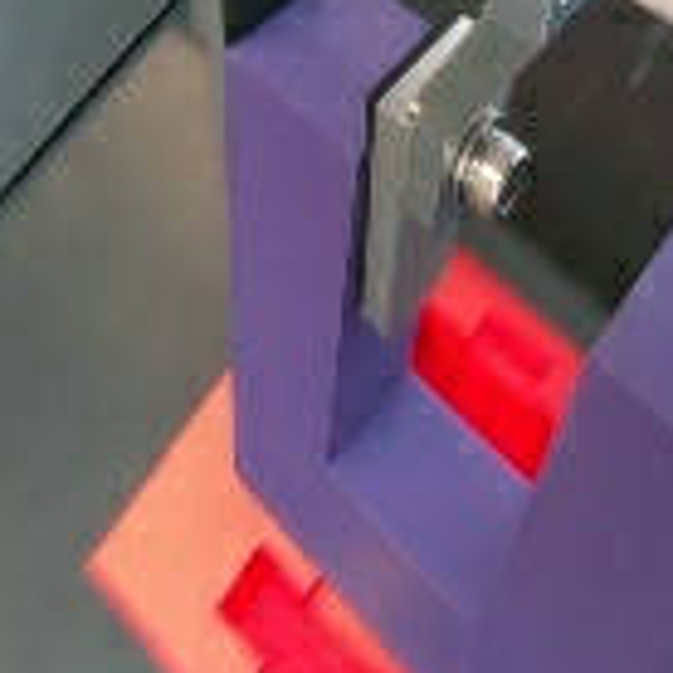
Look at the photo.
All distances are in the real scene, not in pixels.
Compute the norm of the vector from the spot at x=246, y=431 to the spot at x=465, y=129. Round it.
I get 4 inches.
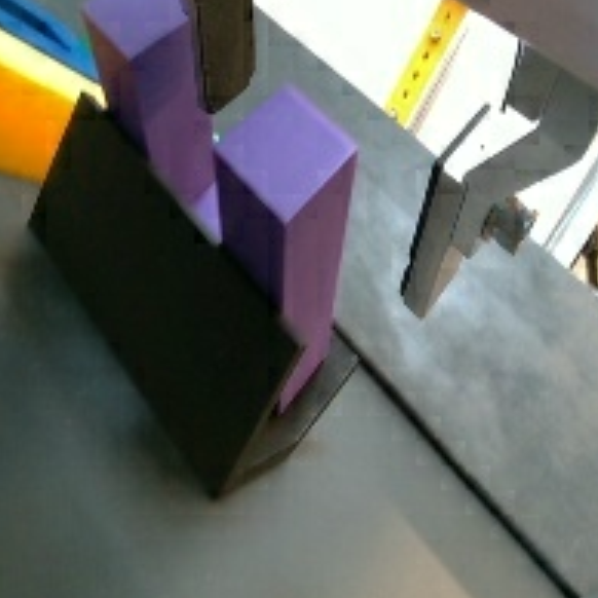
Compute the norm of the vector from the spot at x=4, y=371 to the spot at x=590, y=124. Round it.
I get 6 inches.
